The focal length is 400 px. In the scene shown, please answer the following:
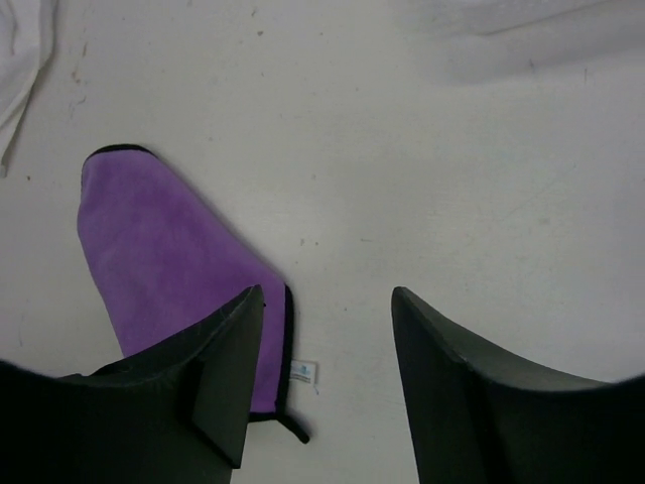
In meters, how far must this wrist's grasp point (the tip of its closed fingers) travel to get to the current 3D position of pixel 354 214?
0.229

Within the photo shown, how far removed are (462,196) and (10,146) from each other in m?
0.586

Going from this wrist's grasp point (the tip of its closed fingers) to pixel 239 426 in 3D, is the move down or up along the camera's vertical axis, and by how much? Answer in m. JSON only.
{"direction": "down", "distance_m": 0.033}

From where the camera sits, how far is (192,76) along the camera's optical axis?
17.44 inches

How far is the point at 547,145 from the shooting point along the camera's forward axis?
0.323 meters

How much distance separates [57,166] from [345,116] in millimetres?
382

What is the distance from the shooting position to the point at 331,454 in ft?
1.183

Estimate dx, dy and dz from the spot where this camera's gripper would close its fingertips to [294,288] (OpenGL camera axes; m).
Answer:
(-0.033, -0.021, -0.235)

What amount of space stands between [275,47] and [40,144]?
0.346 m

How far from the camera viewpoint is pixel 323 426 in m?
0.365

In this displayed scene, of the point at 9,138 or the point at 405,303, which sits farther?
the point at 9,138

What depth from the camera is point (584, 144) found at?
315mm

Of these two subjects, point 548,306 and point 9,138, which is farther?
point 9,138

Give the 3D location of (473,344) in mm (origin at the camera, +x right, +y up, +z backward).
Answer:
(33, -22, -90)

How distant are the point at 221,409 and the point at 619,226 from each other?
33.0cm

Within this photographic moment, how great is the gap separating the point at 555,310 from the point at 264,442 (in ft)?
0.946

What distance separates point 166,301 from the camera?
0.409 m

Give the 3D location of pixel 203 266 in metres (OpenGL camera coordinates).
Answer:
(-0.127, -0.018, -0.393)

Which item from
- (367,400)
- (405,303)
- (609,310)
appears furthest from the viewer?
(367,400)

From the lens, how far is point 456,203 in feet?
1.126

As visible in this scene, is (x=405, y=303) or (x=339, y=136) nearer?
(x=405, y=303)

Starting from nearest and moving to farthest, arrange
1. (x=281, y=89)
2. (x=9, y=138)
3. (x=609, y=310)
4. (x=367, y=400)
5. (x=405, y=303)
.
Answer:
(x=405, y=303) < (x=609, y=310) < (x=367, y=400) < (x=281, y=89) < (x=9, y=138)

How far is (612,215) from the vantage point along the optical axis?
30.5cm

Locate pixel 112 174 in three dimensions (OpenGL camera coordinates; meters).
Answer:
(-0.246, 0.083, -0.443)

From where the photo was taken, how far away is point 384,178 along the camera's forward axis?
0.365 metres

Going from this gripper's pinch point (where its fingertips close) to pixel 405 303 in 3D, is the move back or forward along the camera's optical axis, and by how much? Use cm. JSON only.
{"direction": "back", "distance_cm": 2.1}

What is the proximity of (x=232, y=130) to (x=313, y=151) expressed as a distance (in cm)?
9.9
